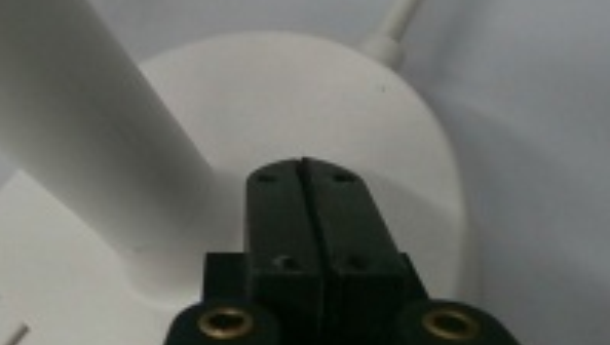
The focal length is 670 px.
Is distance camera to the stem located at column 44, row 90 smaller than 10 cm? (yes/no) yes
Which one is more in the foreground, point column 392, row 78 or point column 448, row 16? point column 392, row 78
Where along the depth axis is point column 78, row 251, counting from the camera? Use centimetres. around 13.0 cm
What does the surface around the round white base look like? Plain, smooth and greyish
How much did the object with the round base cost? Can't tell from the photo
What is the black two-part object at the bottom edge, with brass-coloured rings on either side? The gripper's closed jaws
